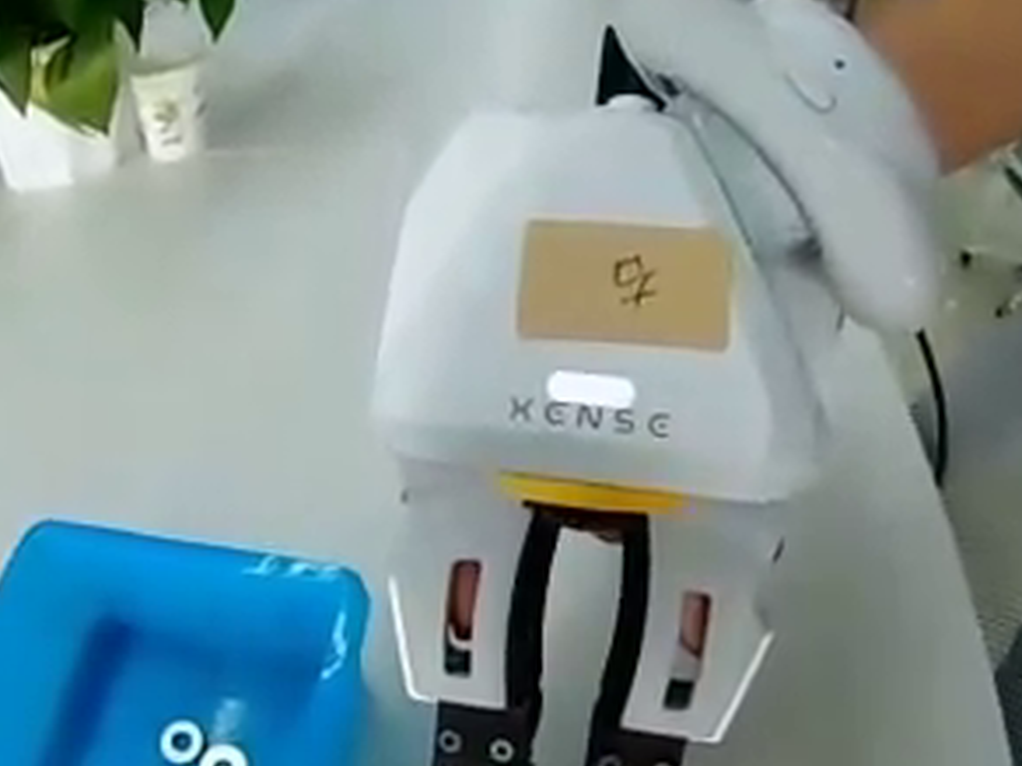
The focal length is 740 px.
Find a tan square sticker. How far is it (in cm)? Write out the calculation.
Location: (649, 285)
Edges: (519, 276), (729, 291)
Size in pixels = √((729 − 519)² + (291 − 276)²) = 211 px
Physical size ≈ 2.6 cm
Distance = focal length × physical size / size in pixels = 740 × 2.6 / 211 = 9.1 cm
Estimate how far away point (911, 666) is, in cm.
25.1
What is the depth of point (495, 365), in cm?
9.0
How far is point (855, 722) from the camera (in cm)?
23.5
